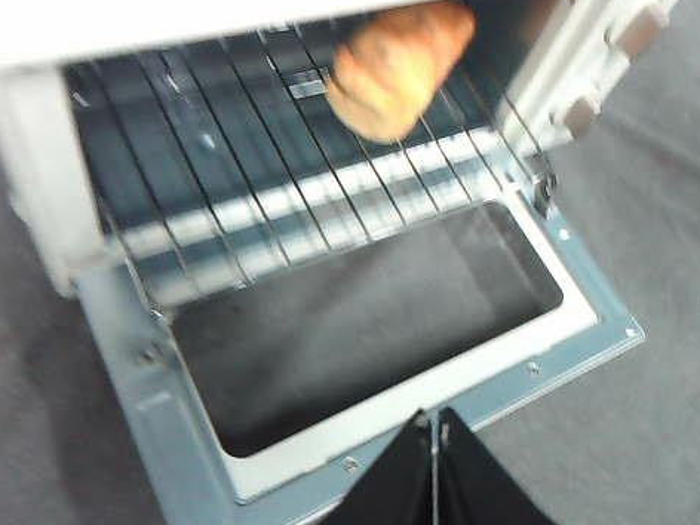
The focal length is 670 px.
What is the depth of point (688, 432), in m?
0.452
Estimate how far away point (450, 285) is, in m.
0.448
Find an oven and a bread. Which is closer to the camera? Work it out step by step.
Oven: at (294, 282), depth: about 41.7 cm
Bread: at (392, 65), depth: about 34.5 cm
Compare the depths: 34.5 < 41.7
Answer: bread
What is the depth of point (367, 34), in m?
0.347
